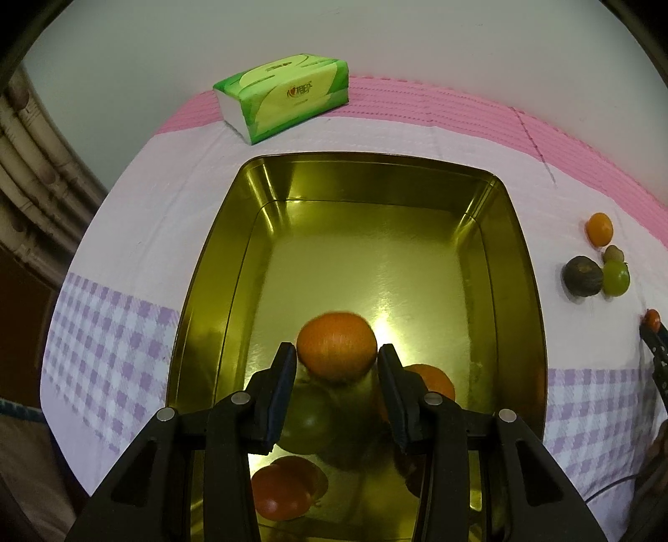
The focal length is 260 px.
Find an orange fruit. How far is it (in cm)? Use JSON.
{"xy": [336, 345], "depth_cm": 10.1}
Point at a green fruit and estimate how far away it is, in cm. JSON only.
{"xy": [311, 421], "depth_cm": 10.3}
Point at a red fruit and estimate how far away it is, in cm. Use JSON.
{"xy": [279, 491], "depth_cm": 9.1}
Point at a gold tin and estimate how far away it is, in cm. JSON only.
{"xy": [520, 267], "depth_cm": 11.4}
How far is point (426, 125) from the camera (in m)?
0.235
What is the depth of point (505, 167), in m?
0.205
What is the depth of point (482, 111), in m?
0.255
